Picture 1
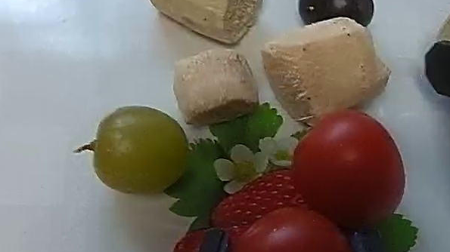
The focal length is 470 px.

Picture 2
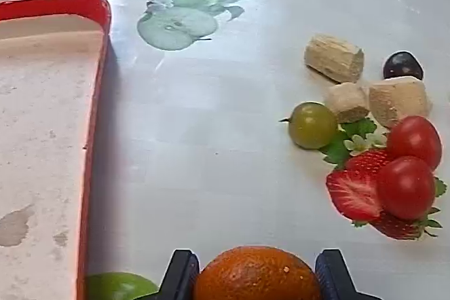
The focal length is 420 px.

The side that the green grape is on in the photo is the right.
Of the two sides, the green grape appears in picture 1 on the left.
